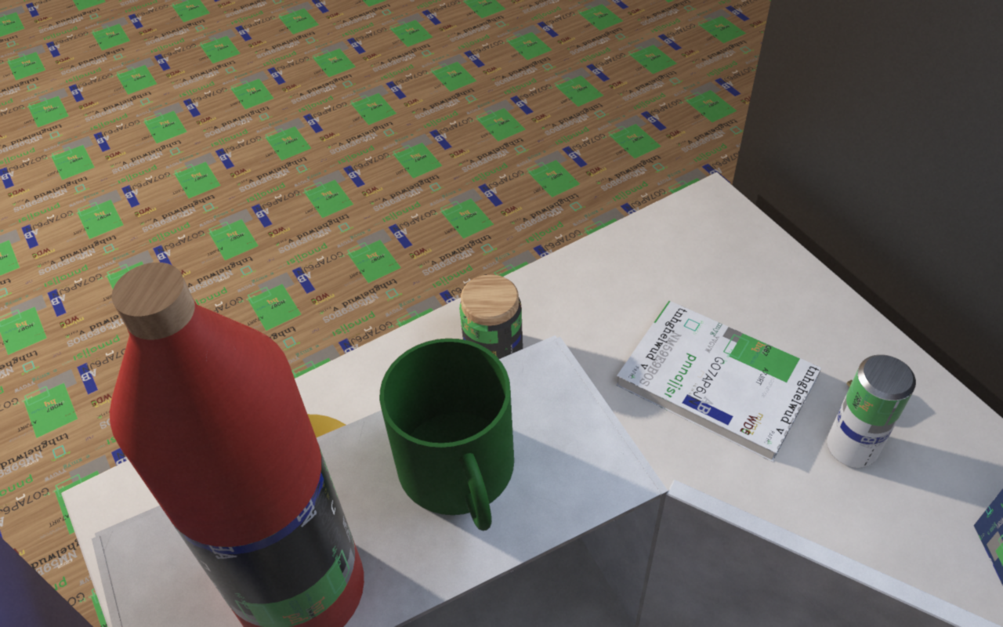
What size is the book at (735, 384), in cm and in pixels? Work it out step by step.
True size ≈ 18.7 cm
Edge pixels: (642, 339), (797, 415)
Size in the image = √((797 - 642)² + (415 - 339)²) = 173 px
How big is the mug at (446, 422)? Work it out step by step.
True size ≈ 12.4 cm
Edge pixels: (442, 339), (451, 514)
Size in the image = √((451 - 442)² + (514 - 339)²) = 175 px
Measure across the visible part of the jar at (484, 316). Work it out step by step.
True size ≈ 6.6 cm
Edge pixels: (460, 317), (521, 315)
Size in the image = √((521 - 460)² + (317 - 315)²) = 61 px
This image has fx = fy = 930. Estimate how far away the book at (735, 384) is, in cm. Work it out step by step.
Distance from the camera = focal length · true size / size in the image = 930 · 18.7 / 173 = 100.5 cm
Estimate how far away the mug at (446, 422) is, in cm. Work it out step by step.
Distance from the camera = focal length · true size / size in the image = 930 · 12.4 / 175 = 65.9 cm
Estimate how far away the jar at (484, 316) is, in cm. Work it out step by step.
Distance from the camera = focal length · true size / size in the image = 930 · 6.6 / 61 = 100.6 cm
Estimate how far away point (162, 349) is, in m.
0.40
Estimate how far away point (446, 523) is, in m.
0.66
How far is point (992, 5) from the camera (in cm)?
85.0
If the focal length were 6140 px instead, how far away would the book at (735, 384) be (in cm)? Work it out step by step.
Distance from the camera = focal length · true size / size in the image = 6140 · 18.7 / 173 = 663.7 cm
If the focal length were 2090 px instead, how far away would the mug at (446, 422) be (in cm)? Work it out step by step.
Distance from the camera = focal length · true size / size in the image = 2090 · 12.4 / 175 = 148.1 cm
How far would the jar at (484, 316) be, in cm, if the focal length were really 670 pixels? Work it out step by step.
Distance from the camera = focal length · true size / size in the image = 670 · 6.6 / 61 = 72.5 cm
